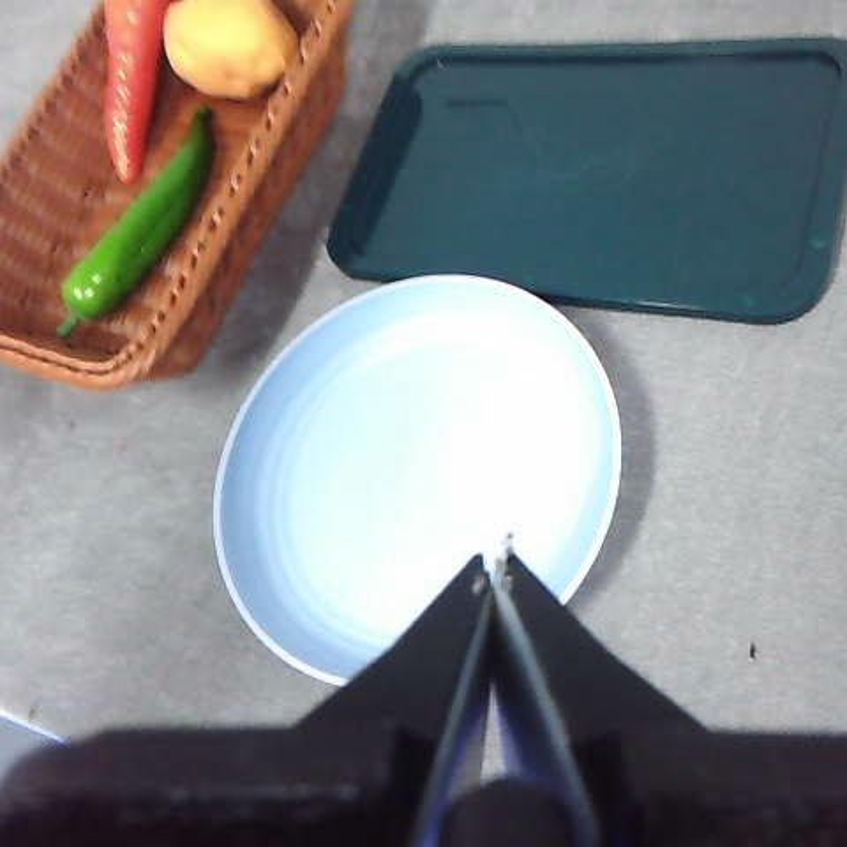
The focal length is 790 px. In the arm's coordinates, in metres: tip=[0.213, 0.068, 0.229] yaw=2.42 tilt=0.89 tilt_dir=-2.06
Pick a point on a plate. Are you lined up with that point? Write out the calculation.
Plate: at (417, 468)
Going straight down, the gripper lands at: (644, 752)
Gap right in the picture ≈ -0.099 m
Gap up in the picture ≈ 0.129 m
Picture right, in the arm's axes = (cos(yaw), sin(yaw)) = (cos(2.42), sin(2.42)) = (-0.751, 0.661)
Picture up, in the arm's axes = (-sin(yaw), cos(yaw)) = (-0.661, -0.751)
Move = gap right × picture right + gap up × picture up = -0.099 × (-0.751, 0.661) + 0.129 × (-0.661, -0.751) = (-0.011, -0.162) m
Target = tip + move = (0.213, 0.068) + (-0.011, -0.162) = (0.202, -0.094) m
Length of the move = √((-0.011)² + (-0.162)²) = 0.162 m
Lined up (within 0.02 m)? 0.162 ≥ 0.02, so no
